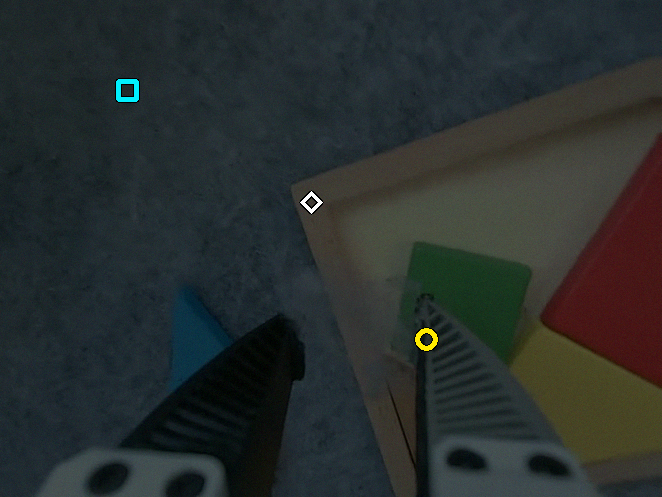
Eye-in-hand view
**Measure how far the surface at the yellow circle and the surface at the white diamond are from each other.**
5.6 cm.

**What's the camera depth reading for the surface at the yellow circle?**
11.3 cm.

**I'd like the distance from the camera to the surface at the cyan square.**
15.3 cm.

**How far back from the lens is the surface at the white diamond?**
14.5 cm.

